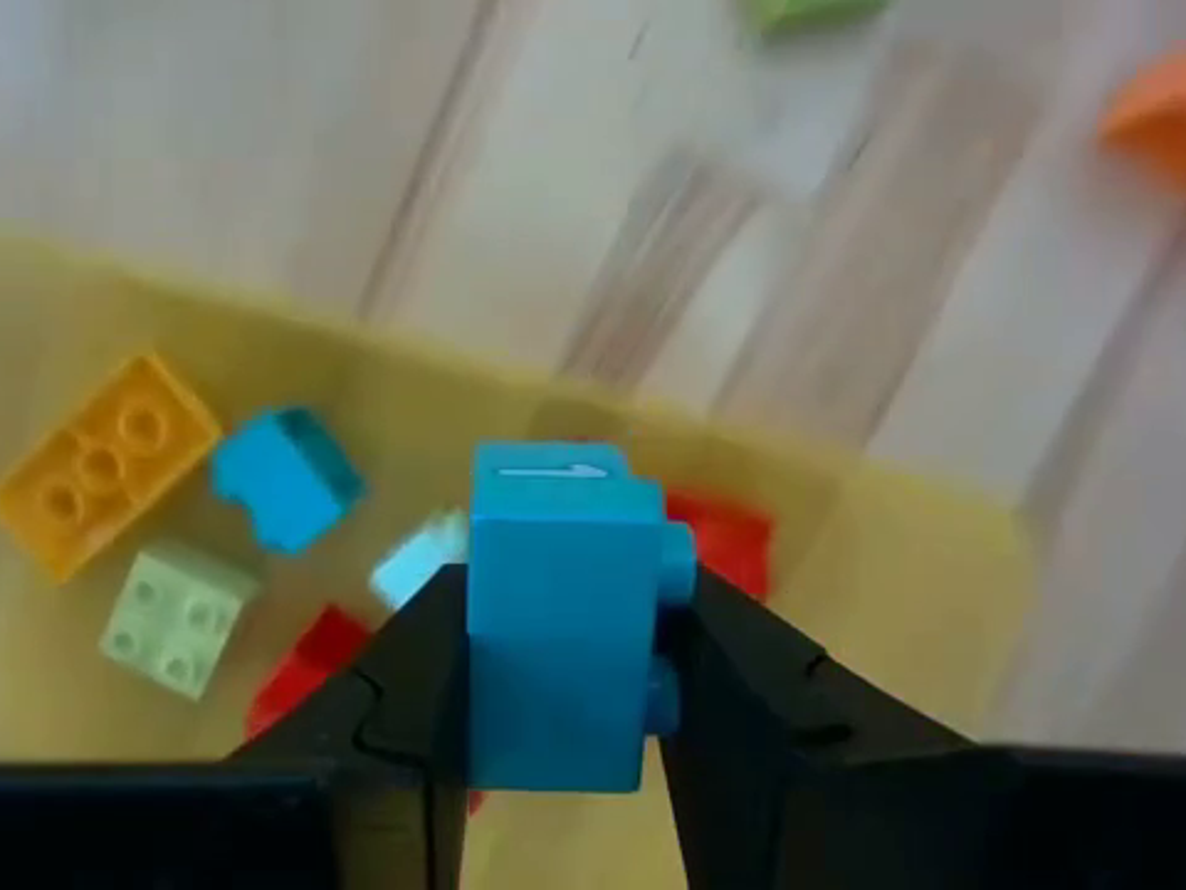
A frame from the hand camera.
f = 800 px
If this photo were rotated 180 degrees, would the yellow block near <105, 446> end up left of centre?
A: yes
B: no
B
Cropping in from just one edge, from which edge, bottom or top, would the small blue block near <285, 475> survive longer than the pale green block near <174, 614>?
A: bottom
B: top
A
Which direction, left or right as seen by the camera, moves the small blue block near <285, 475> horizontally farther from the yellow block near <105, 446>?
A: right
B: left
A
